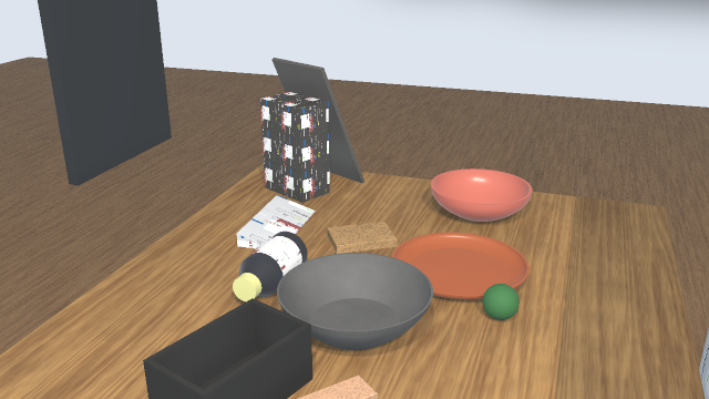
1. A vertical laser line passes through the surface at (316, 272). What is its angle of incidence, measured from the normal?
59 deg.
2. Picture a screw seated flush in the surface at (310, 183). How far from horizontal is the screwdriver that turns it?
0 deg.
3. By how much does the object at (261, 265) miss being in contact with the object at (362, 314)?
1 inch.
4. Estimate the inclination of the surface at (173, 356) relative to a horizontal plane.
90 deg.
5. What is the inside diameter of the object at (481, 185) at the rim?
5 inches.
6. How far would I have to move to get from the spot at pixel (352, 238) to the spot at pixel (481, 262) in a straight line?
7 inches.
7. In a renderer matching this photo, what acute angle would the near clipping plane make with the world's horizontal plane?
68 deg.
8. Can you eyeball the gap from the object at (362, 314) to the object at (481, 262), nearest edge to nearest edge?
1 inch.
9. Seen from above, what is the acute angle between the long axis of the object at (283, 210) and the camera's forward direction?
16 deg.
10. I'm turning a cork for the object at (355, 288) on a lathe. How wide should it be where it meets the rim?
6 inches.
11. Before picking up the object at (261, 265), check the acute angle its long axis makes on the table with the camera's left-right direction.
67 deg.
